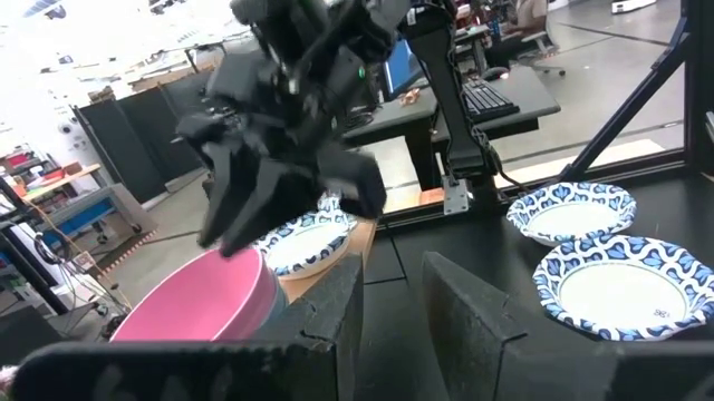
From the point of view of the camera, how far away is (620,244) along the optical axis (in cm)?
48.8

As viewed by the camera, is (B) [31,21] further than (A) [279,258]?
Yes

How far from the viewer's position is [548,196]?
64.1cm

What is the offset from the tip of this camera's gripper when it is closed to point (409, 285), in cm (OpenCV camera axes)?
(7.5, 12.1, 50.8)

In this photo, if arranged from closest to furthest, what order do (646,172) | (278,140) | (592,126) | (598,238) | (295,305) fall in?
(295,305)
(278,140)
(598,238)
(646,172)
(592,126)

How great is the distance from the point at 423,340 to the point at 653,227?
15.25 inches

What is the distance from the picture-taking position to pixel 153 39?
187.17 inches

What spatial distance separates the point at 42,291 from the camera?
2.76 m

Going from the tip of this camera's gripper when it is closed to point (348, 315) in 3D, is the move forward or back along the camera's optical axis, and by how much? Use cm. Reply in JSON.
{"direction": "back", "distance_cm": 3.6}

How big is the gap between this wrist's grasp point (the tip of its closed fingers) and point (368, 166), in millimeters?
145

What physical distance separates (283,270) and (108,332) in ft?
9.09

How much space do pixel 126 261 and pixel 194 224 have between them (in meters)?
0.76

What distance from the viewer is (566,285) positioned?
490 millimetres

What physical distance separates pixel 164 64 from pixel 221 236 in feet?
18.35

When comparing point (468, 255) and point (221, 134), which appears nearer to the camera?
point (221, 134)

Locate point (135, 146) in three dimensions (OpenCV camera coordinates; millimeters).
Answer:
(-3023, -776, 4821)

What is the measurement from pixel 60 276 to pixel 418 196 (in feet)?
10.97

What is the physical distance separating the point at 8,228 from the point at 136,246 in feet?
4.81

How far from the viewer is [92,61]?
4.50 meters

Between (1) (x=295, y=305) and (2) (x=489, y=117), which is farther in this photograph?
(2) (x=489, y=117)

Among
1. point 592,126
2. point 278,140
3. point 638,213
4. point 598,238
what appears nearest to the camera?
point 278,140

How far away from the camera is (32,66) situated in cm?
418.7

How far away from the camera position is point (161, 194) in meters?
5.05

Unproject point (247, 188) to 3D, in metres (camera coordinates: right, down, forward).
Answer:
(-0.092, -0.012, 0.292)

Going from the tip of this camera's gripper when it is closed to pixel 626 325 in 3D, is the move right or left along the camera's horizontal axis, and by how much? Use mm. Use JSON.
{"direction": "right", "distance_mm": 299}

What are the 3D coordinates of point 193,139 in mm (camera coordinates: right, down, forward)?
(-139, -54, 300)

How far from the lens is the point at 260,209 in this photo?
26.5cm
